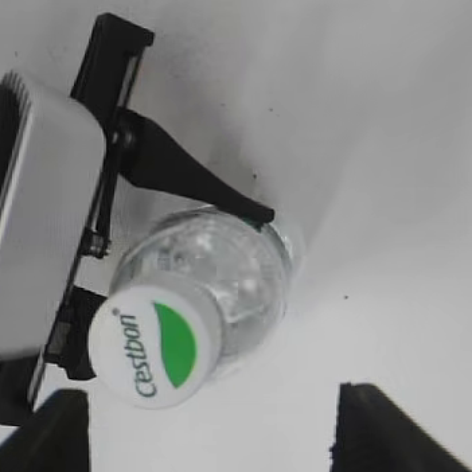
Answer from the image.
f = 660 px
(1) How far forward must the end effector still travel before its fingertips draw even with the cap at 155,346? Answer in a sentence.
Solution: The cap at 155,346 is 38 mm ahead.
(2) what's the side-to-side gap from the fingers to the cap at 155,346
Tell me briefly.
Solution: 13 mm to the left, approximately.
